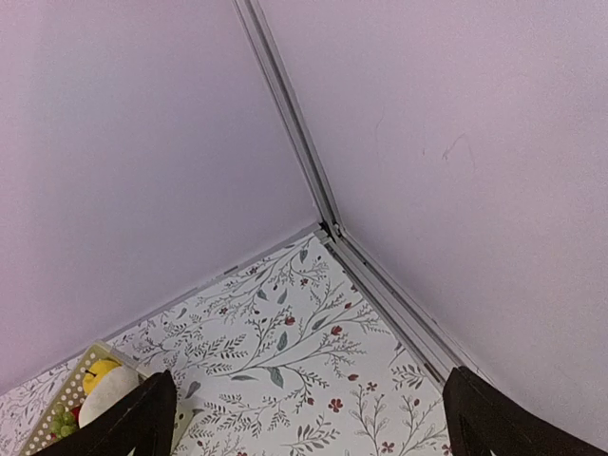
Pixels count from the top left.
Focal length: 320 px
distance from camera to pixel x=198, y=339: 19 in.
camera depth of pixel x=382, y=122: 11 in.
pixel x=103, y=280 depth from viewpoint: 21 in.
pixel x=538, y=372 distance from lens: 8 in.
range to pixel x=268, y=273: 22 in.
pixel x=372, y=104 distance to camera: 11 in.
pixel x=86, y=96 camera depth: 15 in.
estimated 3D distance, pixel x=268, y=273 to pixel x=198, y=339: 6 in.
